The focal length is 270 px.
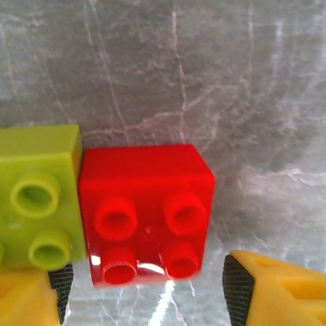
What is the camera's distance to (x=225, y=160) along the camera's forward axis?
8.4cm

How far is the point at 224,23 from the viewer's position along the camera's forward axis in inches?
2.57

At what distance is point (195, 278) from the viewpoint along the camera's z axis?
10.8 cm

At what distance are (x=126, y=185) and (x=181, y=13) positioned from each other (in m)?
0.042

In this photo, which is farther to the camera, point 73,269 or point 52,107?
point 73,269

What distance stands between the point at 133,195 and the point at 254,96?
0.043m

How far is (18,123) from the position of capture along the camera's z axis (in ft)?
0.220

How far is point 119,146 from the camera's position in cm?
7.5

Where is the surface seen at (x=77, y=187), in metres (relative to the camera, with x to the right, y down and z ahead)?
(-0.019, 0.006, 0.059)

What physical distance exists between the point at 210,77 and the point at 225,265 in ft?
0.202

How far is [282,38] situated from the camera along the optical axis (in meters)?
0.069

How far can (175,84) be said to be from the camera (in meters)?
0.070

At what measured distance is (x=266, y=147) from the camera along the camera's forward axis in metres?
0.084

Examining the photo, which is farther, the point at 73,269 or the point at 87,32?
the point at 73,269

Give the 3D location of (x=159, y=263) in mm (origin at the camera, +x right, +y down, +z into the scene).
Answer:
(-1, 27, 73)
